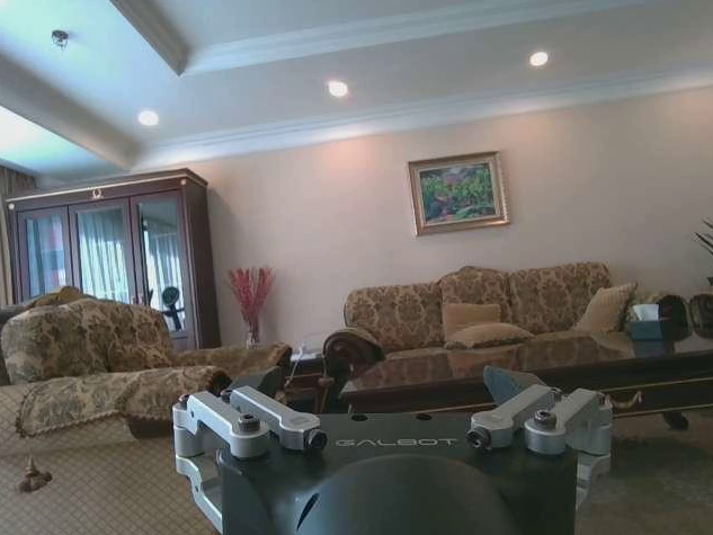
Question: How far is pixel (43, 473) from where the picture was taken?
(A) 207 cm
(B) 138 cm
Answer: B

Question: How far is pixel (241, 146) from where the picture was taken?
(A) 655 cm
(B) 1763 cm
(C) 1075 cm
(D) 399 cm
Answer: D

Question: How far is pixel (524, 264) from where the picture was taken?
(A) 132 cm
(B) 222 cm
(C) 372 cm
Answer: C

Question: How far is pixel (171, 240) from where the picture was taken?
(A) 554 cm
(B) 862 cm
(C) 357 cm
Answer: C

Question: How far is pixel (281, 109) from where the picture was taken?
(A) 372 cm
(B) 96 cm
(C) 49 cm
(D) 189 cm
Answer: A

